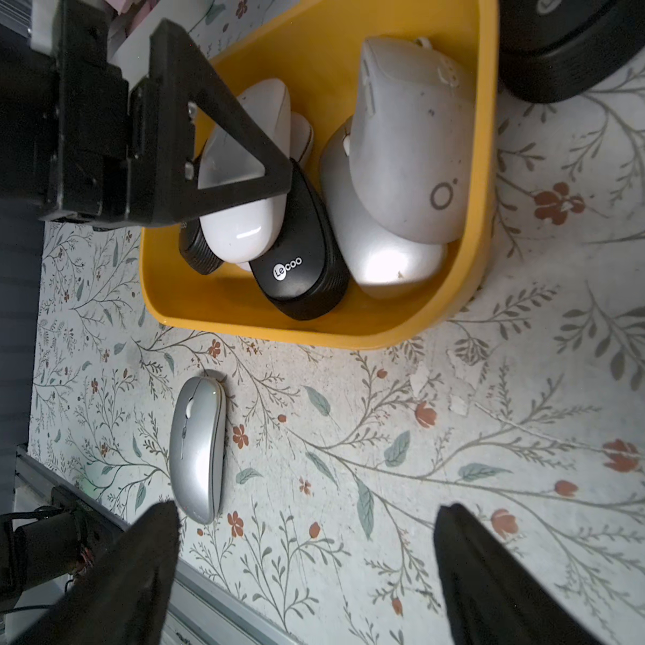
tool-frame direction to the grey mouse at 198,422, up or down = down
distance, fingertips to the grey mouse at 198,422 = 22.3cm
